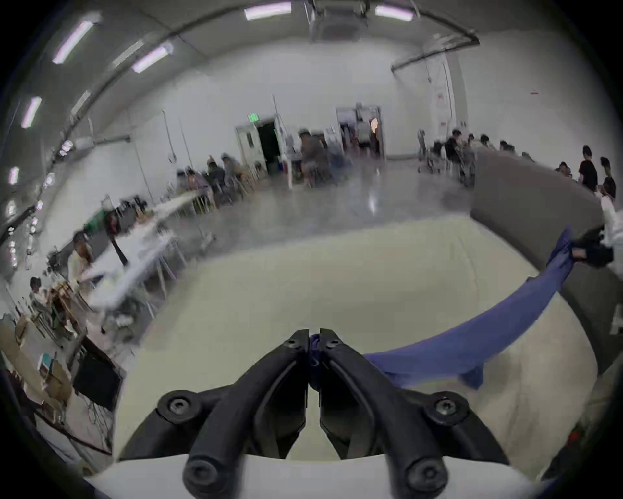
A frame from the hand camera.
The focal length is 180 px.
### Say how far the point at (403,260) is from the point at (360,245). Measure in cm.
23.1 centimeters

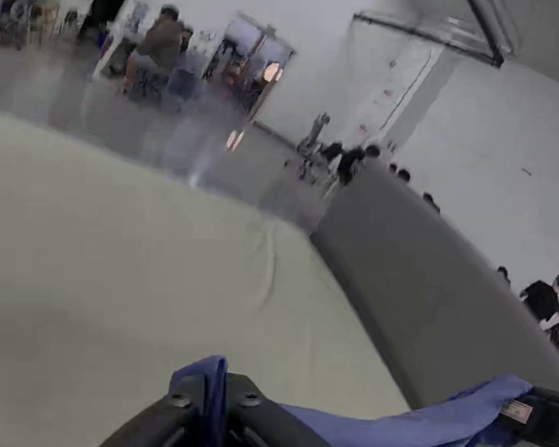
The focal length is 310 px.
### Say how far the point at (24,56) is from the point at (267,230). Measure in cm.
407.0 centimeters

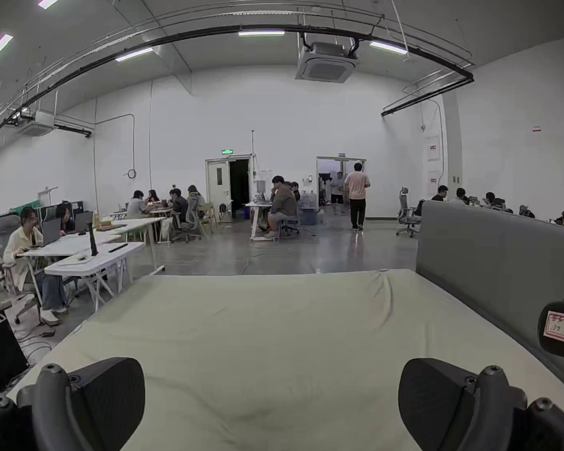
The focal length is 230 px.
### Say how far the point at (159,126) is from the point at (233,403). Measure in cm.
812.8 centimeters

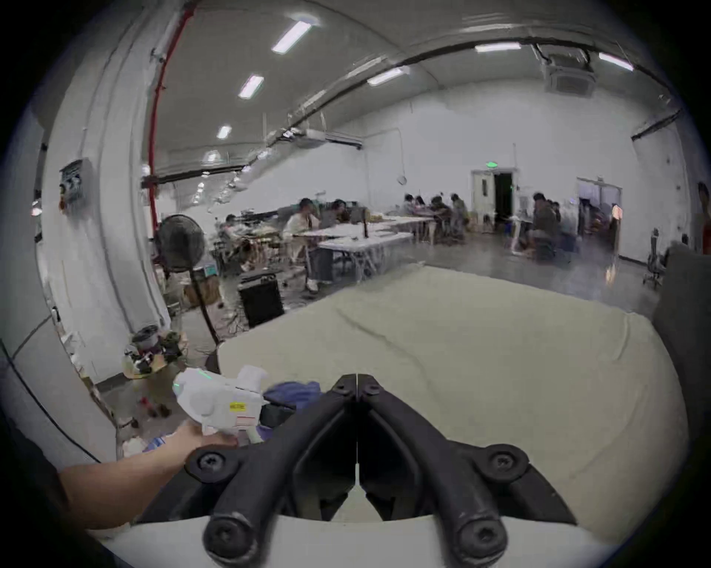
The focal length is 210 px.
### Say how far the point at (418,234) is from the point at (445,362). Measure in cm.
494.9 centimeters

